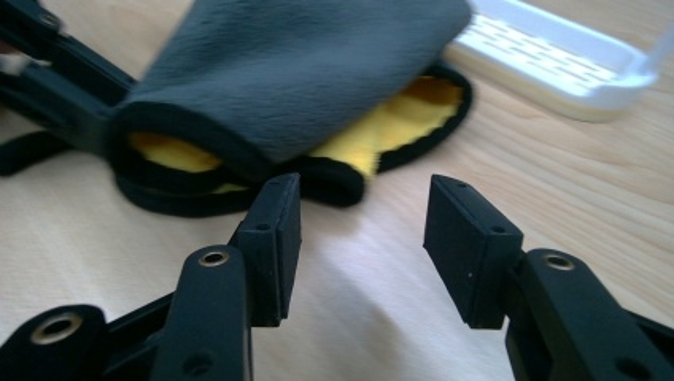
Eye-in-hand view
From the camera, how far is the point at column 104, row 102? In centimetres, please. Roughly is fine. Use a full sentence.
Along the camera's viewing axis, the point at column 104, row 102 is 15 centimetres out.

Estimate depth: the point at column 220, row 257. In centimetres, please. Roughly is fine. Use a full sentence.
The distance between the lens and the point at column 220, row 257 is 7 centimetres.

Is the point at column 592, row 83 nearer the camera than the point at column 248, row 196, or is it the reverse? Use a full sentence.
Comparing the point at column 592, row 83 with the point at column 248, row 196, the nearer to the camera is the point at column 248, row 196.

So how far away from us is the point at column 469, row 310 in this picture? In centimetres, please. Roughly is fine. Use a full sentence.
Relative to the camera, the point at column 469, row 310 sits at a depth of 8 centimetres.

